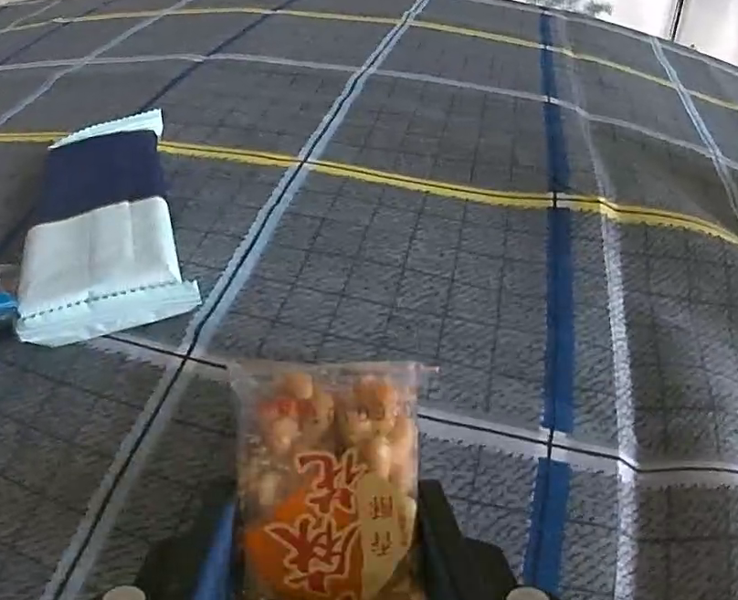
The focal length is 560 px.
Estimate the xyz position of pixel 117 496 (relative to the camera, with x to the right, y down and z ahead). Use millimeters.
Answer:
(-62, 48, 123)

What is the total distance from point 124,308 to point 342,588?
0.104 metres

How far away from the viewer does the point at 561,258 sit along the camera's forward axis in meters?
0.190

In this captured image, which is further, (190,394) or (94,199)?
(94,199)

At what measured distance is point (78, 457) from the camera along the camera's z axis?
130mm

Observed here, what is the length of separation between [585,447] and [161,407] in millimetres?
115

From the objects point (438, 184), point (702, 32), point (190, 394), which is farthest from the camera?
point (702, 32)

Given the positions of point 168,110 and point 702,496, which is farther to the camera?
point 168,110

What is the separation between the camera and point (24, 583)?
10.3 centimetres

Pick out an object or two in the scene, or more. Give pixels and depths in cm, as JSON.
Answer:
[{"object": "peanut snack packet", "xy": [329, 528], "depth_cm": 10.1}]

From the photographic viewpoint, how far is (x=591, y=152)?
243 mm

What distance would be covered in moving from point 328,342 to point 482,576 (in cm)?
9.1

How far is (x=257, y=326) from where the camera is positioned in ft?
0.543

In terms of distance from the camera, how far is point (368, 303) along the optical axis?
173 millimetres

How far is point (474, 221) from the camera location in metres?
0.205

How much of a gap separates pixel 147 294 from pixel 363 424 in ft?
0.253

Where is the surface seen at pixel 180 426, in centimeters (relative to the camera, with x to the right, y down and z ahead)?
(-5.0, 3.3, 13.9)

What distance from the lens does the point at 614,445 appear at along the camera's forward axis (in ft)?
0.452
